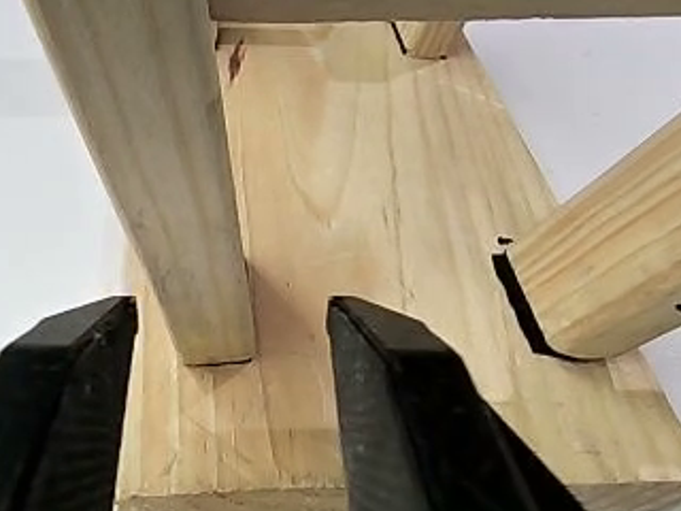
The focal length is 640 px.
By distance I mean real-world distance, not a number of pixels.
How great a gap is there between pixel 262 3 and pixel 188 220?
3.7 cm

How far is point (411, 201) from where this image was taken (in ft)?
0.70

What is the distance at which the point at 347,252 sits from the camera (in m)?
0.19

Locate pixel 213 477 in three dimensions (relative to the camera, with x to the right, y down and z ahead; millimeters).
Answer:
(-27, 48, 137)

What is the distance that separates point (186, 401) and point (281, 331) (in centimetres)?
3.1

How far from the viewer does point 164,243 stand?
10.4cm

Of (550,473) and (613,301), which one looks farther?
(613,301)

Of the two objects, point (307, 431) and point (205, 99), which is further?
point (307, 431)

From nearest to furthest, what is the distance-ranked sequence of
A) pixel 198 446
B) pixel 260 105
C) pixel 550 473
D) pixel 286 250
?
pixel 550 473 < pixel 198 446 < pixel 286 250 < pixel 260 105

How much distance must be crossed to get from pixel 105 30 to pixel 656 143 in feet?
0.43

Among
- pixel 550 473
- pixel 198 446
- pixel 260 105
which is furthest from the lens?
pixel 260 105

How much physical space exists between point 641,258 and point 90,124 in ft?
0.41

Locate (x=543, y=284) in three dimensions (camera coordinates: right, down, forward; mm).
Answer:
(53, 8, 182)

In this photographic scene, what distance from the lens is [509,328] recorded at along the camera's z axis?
0.18 meters

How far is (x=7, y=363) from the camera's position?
67mm

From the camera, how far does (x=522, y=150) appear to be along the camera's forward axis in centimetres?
24.4

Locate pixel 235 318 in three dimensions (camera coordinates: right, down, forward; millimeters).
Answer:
(-22, 13, 133)

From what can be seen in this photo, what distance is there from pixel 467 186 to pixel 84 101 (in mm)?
170

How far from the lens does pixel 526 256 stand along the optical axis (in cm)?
18.8

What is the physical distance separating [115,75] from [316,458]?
3.99 inches

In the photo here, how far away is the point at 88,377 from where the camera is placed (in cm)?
7.1

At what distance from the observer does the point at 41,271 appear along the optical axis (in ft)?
0.60
